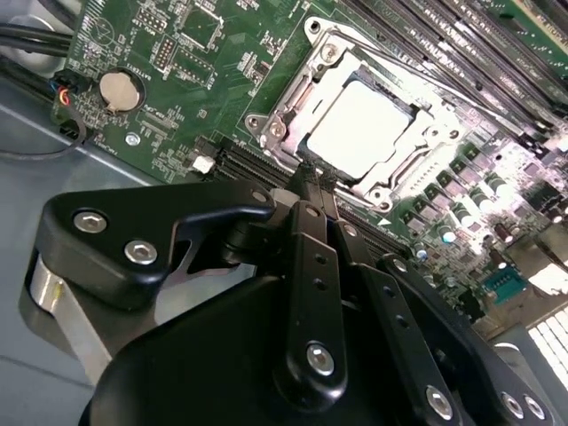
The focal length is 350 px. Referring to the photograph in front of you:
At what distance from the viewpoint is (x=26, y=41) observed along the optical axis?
18.0 centimetres

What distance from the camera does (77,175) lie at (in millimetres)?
181

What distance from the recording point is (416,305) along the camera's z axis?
103mm

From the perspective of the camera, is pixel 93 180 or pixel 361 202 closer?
pixel 93 180

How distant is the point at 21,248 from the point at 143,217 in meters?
0.091

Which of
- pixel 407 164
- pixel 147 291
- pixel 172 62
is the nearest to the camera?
pixel 147 291

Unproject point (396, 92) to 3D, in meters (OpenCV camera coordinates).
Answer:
(0.057, -0.060, 0.177)

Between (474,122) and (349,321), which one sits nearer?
(349,321)

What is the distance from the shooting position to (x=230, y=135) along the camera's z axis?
7.71 inches

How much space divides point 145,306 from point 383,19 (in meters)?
0.157

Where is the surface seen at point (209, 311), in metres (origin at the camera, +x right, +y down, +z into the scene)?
(-0.015, 0.020, 0.071)

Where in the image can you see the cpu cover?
(417, 123)

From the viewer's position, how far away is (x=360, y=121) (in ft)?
0.592

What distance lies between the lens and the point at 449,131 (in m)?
0.189

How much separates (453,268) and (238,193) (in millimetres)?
193

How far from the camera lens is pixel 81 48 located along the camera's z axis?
174 millimetres

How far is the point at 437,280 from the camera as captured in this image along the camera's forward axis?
9.79 inches

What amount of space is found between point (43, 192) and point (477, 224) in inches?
9.55
